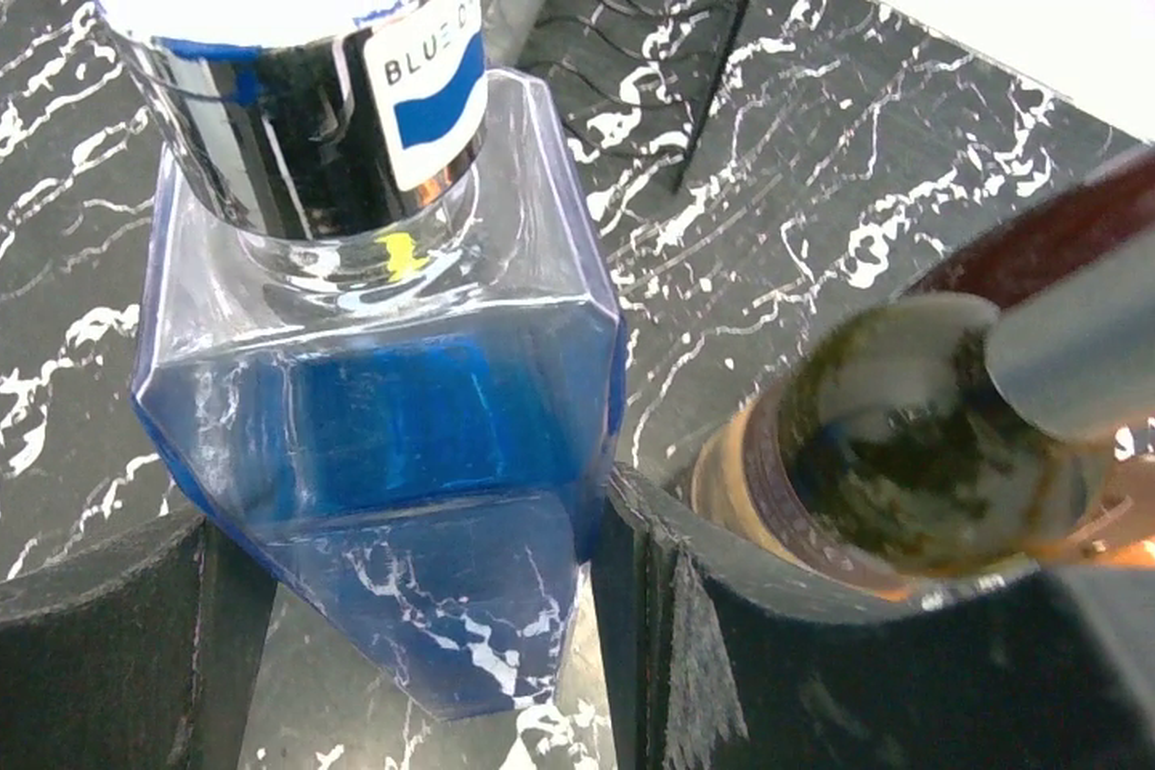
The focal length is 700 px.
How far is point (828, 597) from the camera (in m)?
0.074
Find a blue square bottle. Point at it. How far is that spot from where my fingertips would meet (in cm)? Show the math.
Where the fingertips would meet: pixel (440, 474), depth ≈ 14.9 cm
Blue square bottle: pixel (422, 417), depth ≈ 8.6 cm
Forward = object depth - fingertip depth = 8.6 - 14.9 = -6.3 cm
Right of the fingertips ≈ 0.1 cm
Down from the fingertips ≈ -1.4 cm
Total distance = √(forward² + right² + down²) = √((-6.3)² + 0.1² + (-1.4)²) = 6.5 cm
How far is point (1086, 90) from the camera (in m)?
0.433
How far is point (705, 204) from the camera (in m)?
0.413
